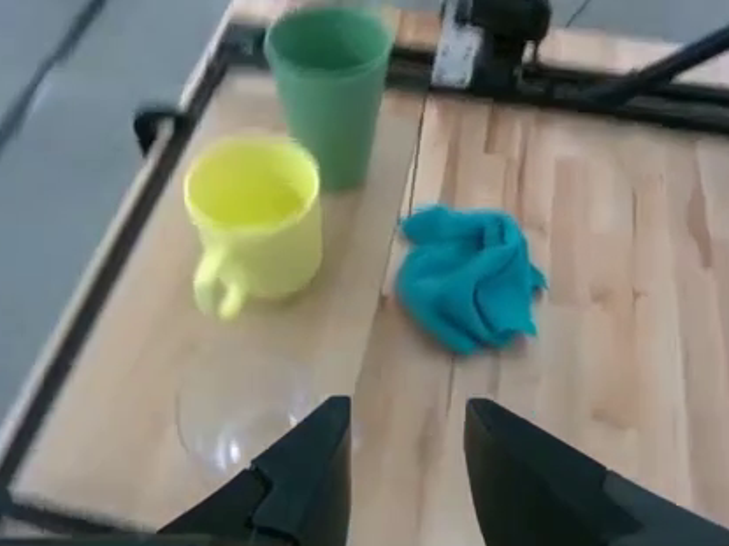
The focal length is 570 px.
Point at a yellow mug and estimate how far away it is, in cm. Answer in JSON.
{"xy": [253, 174], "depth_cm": 39.5}
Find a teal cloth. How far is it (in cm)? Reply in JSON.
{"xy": [468, 280], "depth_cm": 53.9}
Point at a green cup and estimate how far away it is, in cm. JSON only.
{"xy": [327, 44], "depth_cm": 43.6}
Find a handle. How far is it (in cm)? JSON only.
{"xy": [206, 278], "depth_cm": 34.2}
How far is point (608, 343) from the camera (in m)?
0.572
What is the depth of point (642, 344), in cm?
57.1
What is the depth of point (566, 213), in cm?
65.7
